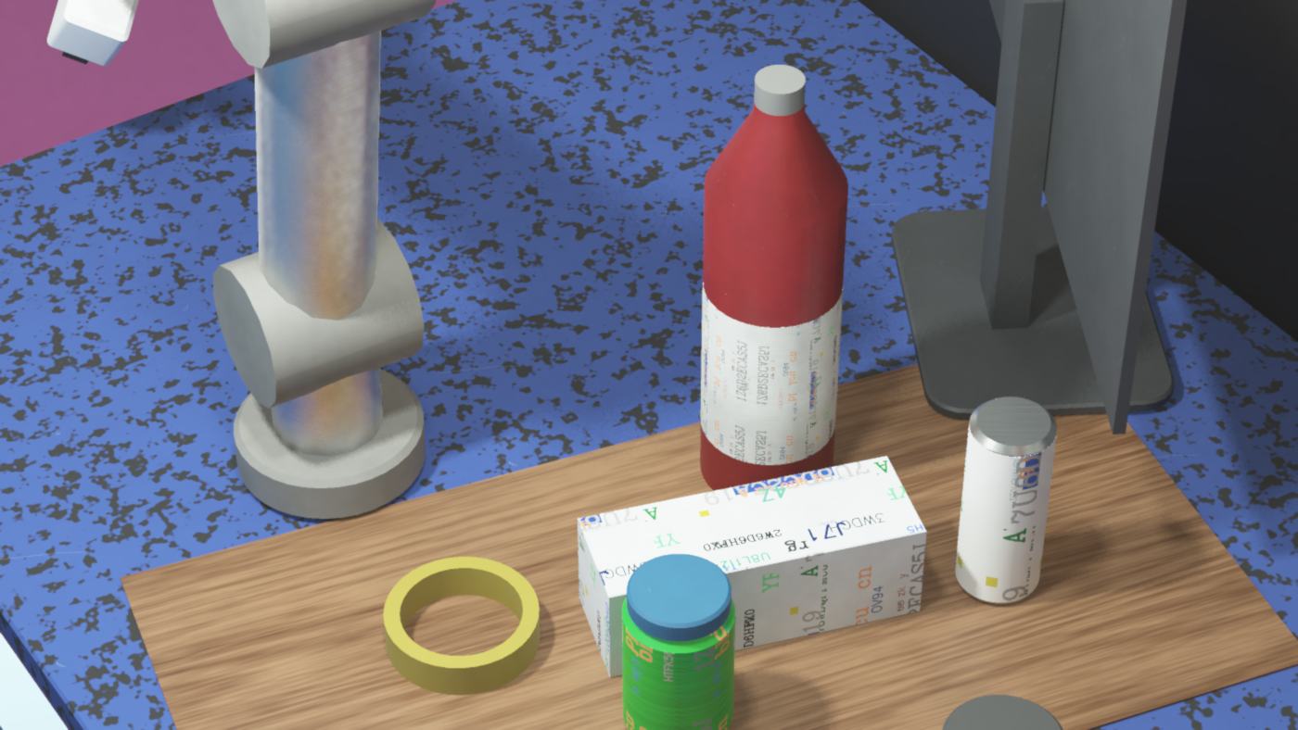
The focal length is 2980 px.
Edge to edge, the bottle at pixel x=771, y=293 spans 0.09 m.
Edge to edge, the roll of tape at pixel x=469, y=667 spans 0.09 m.
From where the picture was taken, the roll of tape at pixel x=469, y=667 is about 1.80 m away.
